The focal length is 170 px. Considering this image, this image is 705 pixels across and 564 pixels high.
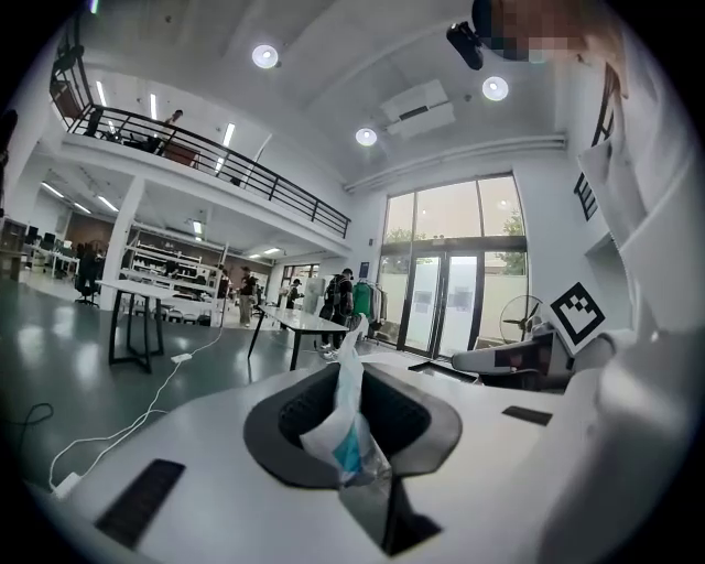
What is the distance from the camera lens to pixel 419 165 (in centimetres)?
364.9

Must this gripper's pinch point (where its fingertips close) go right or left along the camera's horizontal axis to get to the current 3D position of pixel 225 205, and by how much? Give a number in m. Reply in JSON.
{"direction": "left", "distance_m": 2.351}

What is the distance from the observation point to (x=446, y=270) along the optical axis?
133.21 inches

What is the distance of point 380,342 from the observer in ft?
13.30

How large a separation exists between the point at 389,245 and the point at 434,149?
2831 millimetres

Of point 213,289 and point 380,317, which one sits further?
point 380,317

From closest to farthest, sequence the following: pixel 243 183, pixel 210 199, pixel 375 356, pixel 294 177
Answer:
pixel 375 356 < pixel 210 199 < pixel 243 183 < pixel 294 177

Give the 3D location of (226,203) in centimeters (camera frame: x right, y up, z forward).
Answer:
(-233.2, 151.2, 259.9)

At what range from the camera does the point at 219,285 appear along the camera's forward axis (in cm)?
302.9

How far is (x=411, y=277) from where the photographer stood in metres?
3.87

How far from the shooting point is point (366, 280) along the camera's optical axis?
4.39 meters

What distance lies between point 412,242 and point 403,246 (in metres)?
0.25

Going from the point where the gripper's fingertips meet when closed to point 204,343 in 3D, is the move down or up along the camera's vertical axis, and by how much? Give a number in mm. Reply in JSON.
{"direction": "down", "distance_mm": 829}

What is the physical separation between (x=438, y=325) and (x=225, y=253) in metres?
4.57

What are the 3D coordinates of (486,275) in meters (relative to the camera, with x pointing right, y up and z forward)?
(2.799, 0.119, 2.800)

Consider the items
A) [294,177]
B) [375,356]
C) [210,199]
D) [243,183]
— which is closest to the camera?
[375,356]

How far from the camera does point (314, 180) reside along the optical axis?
437.5cm

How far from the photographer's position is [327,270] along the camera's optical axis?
18.162ft

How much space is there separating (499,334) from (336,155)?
6268mm

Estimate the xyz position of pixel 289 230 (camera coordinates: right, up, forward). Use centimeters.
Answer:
(-136.1, 118.4, 364.1)

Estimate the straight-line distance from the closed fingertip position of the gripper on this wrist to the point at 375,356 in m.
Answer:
0.77

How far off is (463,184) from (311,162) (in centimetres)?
423.1

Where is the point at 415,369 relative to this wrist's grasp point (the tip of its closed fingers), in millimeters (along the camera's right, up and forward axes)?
(220, -242, 389)

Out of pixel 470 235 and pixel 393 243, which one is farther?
pixel 393 243

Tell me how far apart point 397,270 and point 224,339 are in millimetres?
4014

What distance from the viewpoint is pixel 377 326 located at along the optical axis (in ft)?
12.87

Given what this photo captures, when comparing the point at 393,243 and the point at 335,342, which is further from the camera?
the point at 393,243
